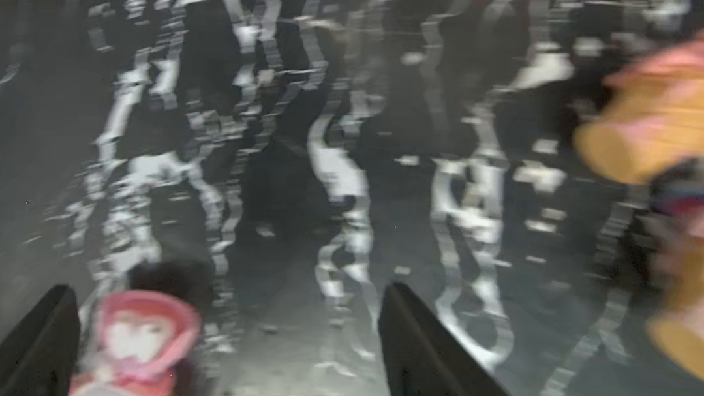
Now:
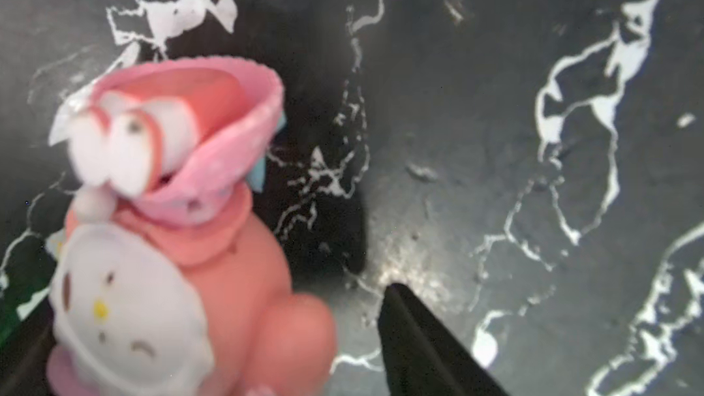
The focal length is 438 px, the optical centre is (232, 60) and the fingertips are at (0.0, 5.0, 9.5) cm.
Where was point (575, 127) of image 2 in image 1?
[348, 285]
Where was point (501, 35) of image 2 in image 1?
[291, 240]
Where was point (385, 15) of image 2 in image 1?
[235, 240]
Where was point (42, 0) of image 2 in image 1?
[60, 261]
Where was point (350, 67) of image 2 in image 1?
[215, 272]
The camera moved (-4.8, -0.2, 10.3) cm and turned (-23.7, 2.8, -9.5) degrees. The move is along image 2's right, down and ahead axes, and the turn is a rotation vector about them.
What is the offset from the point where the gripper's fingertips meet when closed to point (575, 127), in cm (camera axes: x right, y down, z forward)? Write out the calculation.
Same point in image 1: (348, 285)
Lens distortion: small
Corrected for the turn = (348, 285) rotated by (23.7, -2.8, 9.5) degrees = (293, 98)
Disparity in x = 293 − 575 = -282 px
Pixels from centre = 293 − 232 = 61 px
Depth = (focal length × move right − pixels from centre × move ahead) ÷ disparity = (438 × (-4.8) − 61 × 10.3) ÷ (-282) = (-2102.4 − 628.3) ÷ (-282) = -2730.7 ÷ (-282) = 9.7 cm
Right of the camera = (x − centre x) × depth ÷ focal length = (575 − 232) × 9.7 ÷ 438 = 7.6 cm
Down from the camera = (y − centre y) × depth ÷ focal length = (127 − 60) × 9.7 ÷ 438 = 1.5 cm
Offset = (right, down, depth) − fingertips = (7.6, 1.5, 9.7) − (0.0, 5.0, 9.5) = (7.6, -3.5, 0.2) cm
Would closing now pinch that exact spot? no
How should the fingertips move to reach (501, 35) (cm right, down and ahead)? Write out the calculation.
Same point in image 1: (291, 240)
Lens distortion: small
Corrected for the turn = (291, 240) rotated by (23.7, -2.8, 9.5) degrees = (252, 55)
Disparity in x = 252 − 501 = -249 px
Pixels from centre = 252 − 232 = 20 px
Depth = (focal length × move right − pixels from centre × move ahead) ÷ disparity = (438 × (-4.8) − 20 × 10.3) ÷ (-249) = (-2102.4 − 206) ÷ (-249) = -2308.4 ÷ (-249) = 9.3 cm
Right of the camera = (x − centre x) × depth ÷ focal length = (501 − 232) × 9.3 ÷ 438 = 5.7 cm
Down from the camera = (y − centre y) × depth ÷ focal length = (35 − 60) × 9.3 ÷ 438 = -0.5 cm
Offset = (right, down, depth) − fingertips = (5.7, -0.5, 9.3) − (0.0, 5.0, 9.5) = (5.7, -5.5, -0.2) cm
Would closing now pinch that exact spot? no
